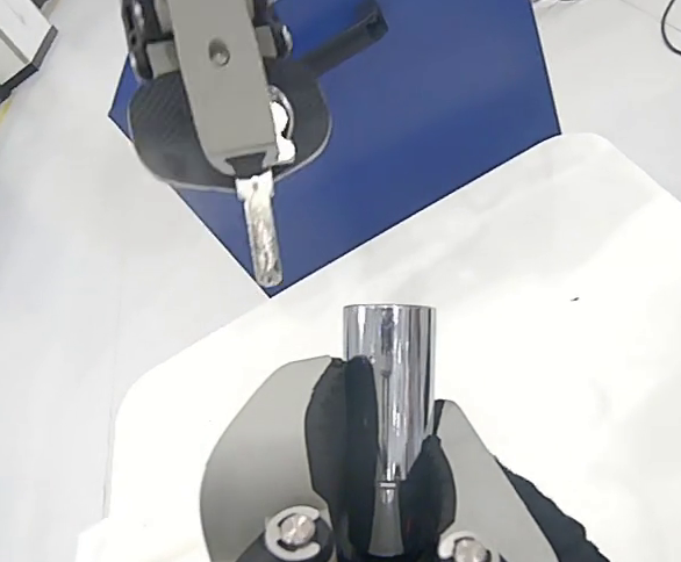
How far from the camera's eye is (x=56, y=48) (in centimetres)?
640.7

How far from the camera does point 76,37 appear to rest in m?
6.187

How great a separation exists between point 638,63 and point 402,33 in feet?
4.613

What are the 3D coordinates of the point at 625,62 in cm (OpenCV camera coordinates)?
(83.3, -63.9, 171.4)

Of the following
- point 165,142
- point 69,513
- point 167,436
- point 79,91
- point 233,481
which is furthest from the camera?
point 79,91

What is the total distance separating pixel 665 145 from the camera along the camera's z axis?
141.2 centimetres

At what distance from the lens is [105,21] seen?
5863 mm

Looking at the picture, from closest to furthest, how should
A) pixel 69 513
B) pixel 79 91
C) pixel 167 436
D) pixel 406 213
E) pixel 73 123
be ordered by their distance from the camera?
pixel 167 436 < pixel 406 213 < pixel 69 513 < pixel 73 123 < pixel 79 91

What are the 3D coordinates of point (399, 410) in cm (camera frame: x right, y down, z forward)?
(1.1, 2.5, 10.6)

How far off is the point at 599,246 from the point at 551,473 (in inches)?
8.33

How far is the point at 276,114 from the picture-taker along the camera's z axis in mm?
182

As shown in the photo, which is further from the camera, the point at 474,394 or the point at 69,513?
the point at 69,513

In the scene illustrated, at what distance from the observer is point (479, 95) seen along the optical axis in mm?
629

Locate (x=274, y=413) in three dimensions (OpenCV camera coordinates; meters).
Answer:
(-0.012, 0.023, 0.098)

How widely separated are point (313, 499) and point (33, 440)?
2133 mm

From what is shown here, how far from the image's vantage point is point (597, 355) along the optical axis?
0.395 meters

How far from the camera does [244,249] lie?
0.695m

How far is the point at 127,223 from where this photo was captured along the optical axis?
2629mm

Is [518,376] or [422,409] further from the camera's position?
[518,376]

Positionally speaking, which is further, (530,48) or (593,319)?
(530,48)

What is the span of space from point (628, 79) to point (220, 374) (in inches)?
61.57

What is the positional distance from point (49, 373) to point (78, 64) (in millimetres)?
3991

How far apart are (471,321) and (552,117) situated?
30.7 centimetres
